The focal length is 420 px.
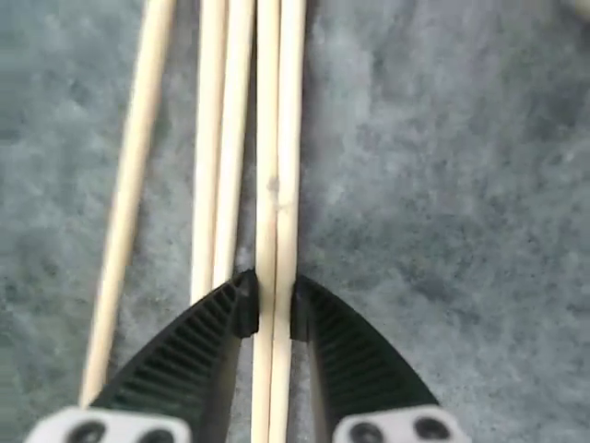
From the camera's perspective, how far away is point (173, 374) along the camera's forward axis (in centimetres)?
8.9

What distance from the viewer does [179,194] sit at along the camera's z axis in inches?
5.17

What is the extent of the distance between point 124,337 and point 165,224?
4.4 cm

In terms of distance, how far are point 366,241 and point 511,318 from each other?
52mm

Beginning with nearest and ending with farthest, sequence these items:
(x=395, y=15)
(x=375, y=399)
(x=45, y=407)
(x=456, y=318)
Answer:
(x=375, y=399) < (x=395, y=15) < (x=456, y=318) < (x=45, y=407)

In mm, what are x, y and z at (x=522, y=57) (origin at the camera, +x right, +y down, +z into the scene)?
(62, -42, 112)

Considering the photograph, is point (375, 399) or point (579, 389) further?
point (579, 389)

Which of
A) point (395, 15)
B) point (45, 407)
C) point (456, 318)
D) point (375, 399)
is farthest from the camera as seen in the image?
point (45, 407)

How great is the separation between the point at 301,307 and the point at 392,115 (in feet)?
0.195

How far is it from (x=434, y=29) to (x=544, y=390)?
4.63 inches

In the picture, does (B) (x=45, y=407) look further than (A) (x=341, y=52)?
Yes

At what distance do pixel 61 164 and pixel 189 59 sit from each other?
5.2cm

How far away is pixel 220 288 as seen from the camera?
0.380ft

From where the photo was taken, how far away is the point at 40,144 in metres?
0.130

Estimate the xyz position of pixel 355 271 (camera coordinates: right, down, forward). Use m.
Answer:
(0.020, 0.017, 0.130)

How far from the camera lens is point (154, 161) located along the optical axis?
0.130 metres

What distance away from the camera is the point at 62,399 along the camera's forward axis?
0.499ft

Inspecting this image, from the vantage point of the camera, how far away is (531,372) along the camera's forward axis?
13.5 cm

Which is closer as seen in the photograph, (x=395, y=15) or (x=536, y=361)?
(x=395, y=15)

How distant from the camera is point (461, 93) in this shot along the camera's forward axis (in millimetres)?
115

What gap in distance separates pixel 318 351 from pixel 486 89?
0.083 m

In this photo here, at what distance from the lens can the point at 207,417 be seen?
0.268ft

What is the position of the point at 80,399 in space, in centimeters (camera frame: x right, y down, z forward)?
(-7.6, 6.5, 15.1)
